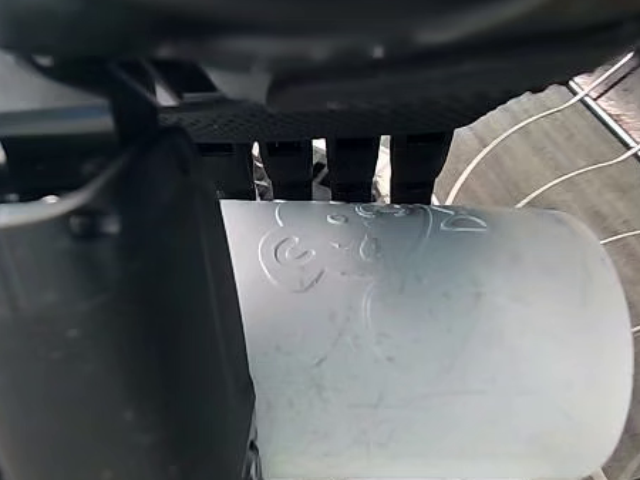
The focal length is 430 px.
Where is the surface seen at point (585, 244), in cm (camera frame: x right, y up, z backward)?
(5.9, -0.1, -9.8)

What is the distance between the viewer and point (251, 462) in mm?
71

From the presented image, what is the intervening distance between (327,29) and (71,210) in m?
0.032

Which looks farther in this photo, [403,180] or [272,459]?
[403,180]

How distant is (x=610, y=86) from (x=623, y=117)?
0.056 metres

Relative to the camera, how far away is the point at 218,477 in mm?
61

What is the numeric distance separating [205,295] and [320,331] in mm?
35

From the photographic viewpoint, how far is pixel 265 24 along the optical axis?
0.046m

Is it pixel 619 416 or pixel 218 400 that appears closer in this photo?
pixel 218 400

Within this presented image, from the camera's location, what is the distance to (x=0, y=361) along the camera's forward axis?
1.77 inches

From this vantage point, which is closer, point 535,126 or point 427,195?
point 427,195

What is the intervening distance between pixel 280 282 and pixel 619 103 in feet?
2.365

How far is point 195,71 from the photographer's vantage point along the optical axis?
2.36 inches

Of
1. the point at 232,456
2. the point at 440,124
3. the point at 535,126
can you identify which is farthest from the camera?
the point at 535,126

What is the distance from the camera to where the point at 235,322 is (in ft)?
0.218

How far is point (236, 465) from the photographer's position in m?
0.066

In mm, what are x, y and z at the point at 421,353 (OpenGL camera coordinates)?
(20, -23, -86)

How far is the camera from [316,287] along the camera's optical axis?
0.294ft

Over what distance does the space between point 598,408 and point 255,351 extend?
71 millimetres

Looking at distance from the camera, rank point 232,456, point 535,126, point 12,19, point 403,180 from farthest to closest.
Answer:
point 535,126 → point 403,180 → point 232,456 → point 12,19

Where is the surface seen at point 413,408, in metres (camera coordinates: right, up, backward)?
(0.019, -0.034, -0.085)

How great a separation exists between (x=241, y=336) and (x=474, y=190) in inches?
30.56

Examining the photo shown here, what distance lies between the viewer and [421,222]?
97 mm
